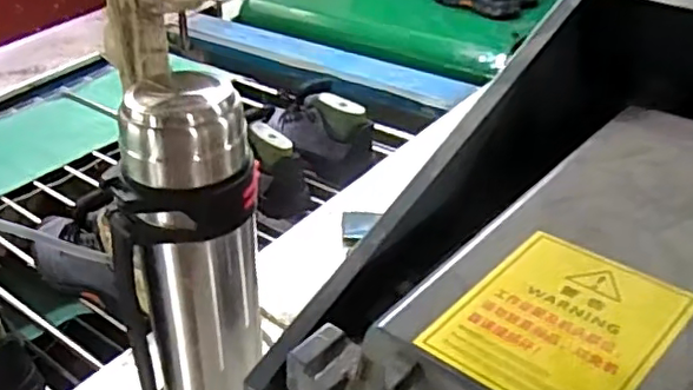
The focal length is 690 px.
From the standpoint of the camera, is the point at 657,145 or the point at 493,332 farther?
the point at 657,145

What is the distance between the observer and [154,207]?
552 mm

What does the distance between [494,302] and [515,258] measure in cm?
5.7

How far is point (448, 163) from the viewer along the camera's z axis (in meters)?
0.730

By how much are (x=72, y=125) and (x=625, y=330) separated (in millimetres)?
1478

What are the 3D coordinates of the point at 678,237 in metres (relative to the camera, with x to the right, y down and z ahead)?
(0.260, 0.037, 0.609)

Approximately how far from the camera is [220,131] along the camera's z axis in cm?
55.2

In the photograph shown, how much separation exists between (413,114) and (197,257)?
3.393 feet

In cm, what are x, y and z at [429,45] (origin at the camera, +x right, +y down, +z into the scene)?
(24.0, -45.5, 228.1)

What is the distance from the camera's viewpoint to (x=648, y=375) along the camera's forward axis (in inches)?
18.92

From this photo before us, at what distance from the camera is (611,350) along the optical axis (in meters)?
0.498

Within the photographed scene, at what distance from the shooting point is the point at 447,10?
2.193 metres

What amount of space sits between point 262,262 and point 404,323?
1.872ft

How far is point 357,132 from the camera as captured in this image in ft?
4.231

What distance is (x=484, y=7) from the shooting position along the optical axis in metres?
2.030

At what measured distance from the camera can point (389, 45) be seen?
95.13 inches

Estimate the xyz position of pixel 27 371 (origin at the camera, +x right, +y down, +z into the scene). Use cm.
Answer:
(-40.3, 22.3, 81.1)

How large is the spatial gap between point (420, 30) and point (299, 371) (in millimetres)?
1872

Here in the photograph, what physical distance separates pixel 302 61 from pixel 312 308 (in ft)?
4.099
